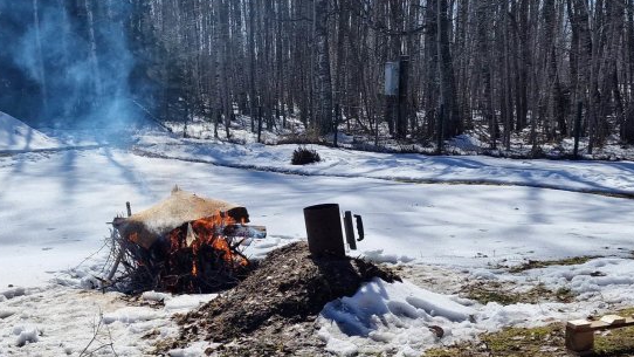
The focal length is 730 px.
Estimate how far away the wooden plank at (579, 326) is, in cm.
481.2
